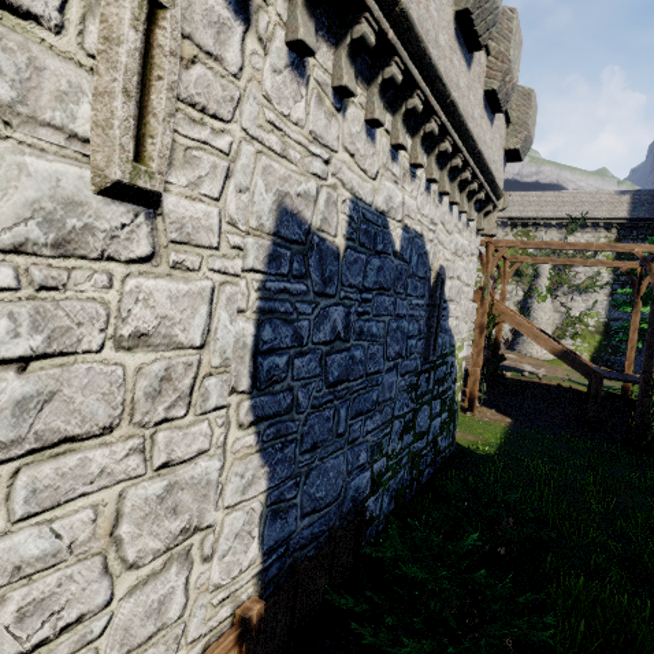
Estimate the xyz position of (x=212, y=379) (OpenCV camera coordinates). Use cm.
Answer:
(-107, 48, 408)

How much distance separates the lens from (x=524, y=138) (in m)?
13.4

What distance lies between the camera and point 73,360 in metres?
2.87

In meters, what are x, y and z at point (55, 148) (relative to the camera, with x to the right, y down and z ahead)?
(-1.65, -1.08, 2.56)

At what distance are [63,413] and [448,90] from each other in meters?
7.67

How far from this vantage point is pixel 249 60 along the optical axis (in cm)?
389

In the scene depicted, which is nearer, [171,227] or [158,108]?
[158,108]

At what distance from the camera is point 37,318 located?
2.63 metres

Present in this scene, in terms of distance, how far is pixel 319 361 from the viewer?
5911mm

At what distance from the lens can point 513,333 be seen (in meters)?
45.1

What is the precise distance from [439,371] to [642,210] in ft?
129

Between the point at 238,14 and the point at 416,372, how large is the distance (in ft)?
25.6

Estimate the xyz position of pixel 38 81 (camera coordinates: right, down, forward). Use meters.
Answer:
(-1.67, -1.42, 2.42)

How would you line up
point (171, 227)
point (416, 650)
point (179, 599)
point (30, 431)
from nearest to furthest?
point (30, 431)
point (171, 227)
point (179, 599)
point (416, 650)

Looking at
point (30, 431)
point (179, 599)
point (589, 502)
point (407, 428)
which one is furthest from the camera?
point (589, 502)

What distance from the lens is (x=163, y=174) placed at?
311cm

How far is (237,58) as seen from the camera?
376 centimetres

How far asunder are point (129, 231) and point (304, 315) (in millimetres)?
2647

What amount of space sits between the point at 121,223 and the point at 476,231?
1255cm

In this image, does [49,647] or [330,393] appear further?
[330,393]

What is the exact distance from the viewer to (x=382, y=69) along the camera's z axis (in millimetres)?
5949

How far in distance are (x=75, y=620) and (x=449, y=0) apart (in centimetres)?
933

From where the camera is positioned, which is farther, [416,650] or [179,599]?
[416,650]
